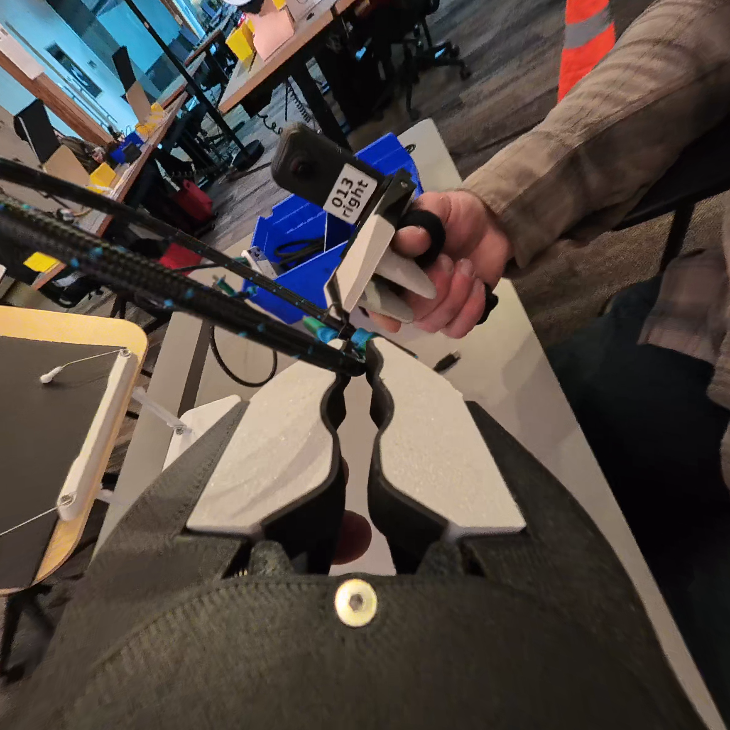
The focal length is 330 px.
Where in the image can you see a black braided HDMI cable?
(141, 270)

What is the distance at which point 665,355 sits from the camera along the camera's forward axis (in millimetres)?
318

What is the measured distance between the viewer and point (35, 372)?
0.407 m

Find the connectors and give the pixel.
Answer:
(320, 330)

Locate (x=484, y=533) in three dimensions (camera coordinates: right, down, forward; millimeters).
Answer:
(22, 31, 62)

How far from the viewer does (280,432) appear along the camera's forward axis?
0.271ft

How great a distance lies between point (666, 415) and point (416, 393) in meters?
0.329

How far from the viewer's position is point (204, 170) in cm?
356.8

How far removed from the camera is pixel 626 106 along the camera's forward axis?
25.7 centimetres

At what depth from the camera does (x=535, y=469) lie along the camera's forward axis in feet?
0.244

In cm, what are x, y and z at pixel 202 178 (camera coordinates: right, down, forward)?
(-198.9, -225.4, 405.1)

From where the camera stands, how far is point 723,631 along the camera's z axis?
9.00 inches

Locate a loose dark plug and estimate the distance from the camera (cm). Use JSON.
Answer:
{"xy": [447, 361], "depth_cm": 39.3}

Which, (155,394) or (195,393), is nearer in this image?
(195,393)

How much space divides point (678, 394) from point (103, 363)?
25.24 inches

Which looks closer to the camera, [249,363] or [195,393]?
[249,363]

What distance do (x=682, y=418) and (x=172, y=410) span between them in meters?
0.748

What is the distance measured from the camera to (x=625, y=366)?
0.339 meters

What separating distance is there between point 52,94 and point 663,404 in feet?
16.796

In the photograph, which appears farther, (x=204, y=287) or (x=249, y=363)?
(x=249, y=363)
